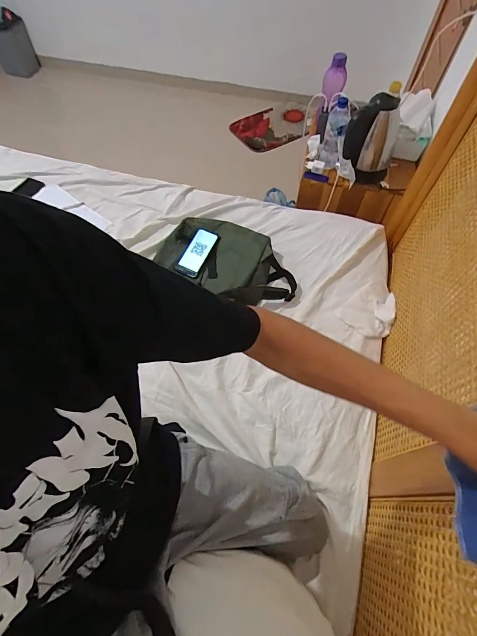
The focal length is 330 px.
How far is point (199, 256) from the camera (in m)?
1.016
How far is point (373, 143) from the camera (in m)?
0.981
